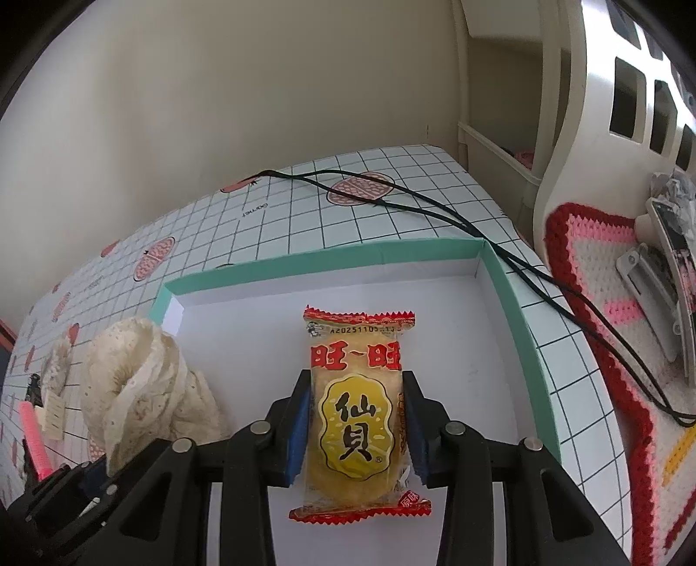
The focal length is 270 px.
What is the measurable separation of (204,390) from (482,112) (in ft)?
1.613

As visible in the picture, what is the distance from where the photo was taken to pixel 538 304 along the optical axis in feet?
0.479

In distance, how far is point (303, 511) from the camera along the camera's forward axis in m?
0.078

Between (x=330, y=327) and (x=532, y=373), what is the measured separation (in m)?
0.095

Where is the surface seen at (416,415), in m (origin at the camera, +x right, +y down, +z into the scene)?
(0.021, 0.036, 0.083)

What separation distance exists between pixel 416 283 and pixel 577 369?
11.9 cm

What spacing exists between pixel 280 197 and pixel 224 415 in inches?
8.98

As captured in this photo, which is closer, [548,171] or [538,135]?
[548,171]

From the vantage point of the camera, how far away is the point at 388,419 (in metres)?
0.094

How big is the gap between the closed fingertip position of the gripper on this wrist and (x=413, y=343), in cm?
3.9

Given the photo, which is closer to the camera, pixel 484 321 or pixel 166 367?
pixel 166 367

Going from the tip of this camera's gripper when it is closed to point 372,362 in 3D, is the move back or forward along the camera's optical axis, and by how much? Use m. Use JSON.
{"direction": "back", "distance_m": 0.024}

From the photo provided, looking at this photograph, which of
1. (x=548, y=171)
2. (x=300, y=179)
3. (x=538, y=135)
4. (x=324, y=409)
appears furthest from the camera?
(x=300, y=179)

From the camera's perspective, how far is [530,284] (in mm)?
152

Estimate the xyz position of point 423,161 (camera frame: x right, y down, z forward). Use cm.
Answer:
(8.3, -17.1, 27.3)

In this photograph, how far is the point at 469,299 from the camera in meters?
0.151

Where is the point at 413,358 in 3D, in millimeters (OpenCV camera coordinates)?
(32, 27, 137)

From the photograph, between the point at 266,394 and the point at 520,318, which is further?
the point at 266,394

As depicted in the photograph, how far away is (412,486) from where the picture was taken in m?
0.100

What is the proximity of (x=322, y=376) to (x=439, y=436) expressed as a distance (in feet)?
0.165

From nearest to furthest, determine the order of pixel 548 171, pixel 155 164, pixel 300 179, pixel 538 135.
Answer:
pixel 548 171 < pixel 538 135 < pixel 300 179 < pixel 155 164

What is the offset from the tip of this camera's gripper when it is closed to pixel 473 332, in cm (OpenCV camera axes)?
(6.7, -2.2, 1.0)

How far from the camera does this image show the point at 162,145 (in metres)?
0.301

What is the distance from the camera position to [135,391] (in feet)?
0.303

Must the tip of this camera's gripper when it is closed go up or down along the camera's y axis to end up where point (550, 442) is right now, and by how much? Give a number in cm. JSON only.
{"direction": "down", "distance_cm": 2.0}

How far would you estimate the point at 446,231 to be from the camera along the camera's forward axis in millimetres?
196

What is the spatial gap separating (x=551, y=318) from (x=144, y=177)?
594 millimetres
